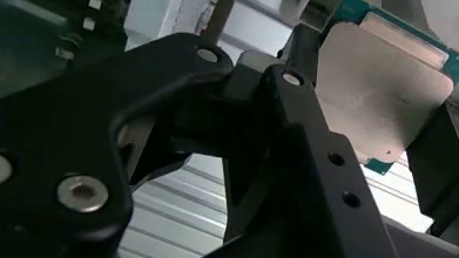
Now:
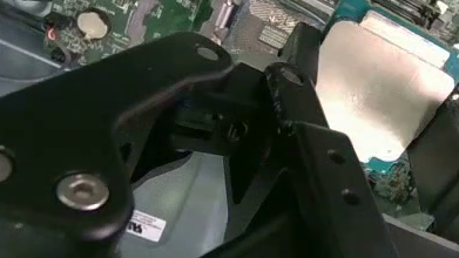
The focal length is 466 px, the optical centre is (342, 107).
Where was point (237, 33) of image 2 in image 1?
out of view
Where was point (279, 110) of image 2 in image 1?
on the gripper
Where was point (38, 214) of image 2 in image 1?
on the gripper
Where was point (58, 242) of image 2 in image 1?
on the gripper
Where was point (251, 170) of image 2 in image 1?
on the gripper
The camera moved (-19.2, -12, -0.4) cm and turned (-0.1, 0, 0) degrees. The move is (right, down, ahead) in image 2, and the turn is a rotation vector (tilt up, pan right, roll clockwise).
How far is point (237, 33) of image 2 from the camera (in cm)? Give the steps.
Match in image 1: out of view, so can't triangulate
Depth by eye ≈ 31.9 cm
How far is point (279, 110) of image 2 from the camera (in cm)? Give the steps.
Match in image 1: it moves with the camera, so can't triangulate
Depth by eye ≈ 9.6 cm
